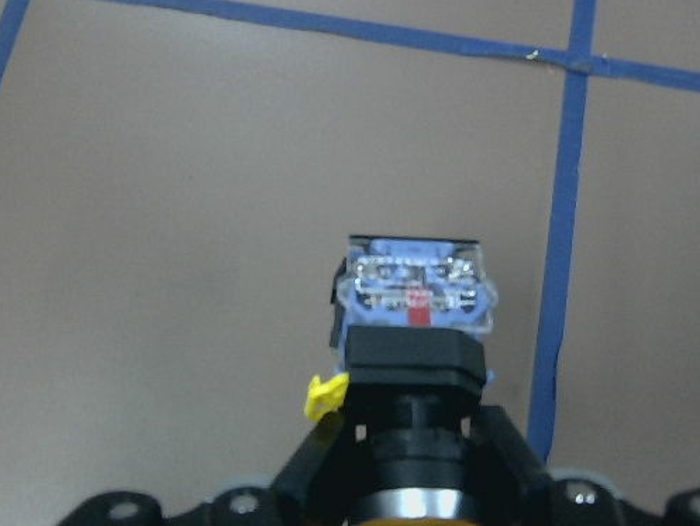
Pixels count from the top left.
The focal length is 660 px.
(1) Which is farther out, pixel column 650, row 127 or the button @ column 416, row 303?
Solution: pixel column 650, row 127
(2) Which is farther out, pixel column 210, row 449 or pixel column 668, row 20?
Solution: pixel column 668, row 20
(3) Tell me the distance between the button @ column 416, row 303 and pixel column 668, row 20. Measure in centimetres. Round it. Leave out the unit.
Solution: 20
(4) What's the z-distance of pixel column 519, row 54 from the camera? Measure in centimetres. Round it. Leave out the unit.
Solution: 27
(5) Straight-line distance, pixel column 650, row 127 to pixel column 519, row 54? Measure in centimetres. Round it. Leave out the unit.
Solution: 6
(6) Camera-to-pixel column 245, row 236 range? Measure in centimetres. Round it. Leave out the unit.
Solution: 25
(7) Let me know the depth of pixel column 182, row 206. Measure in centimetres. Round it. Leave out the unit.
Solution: 26
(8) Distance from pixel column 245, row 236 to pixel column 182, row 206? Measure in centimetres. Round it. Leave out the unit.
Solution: 3
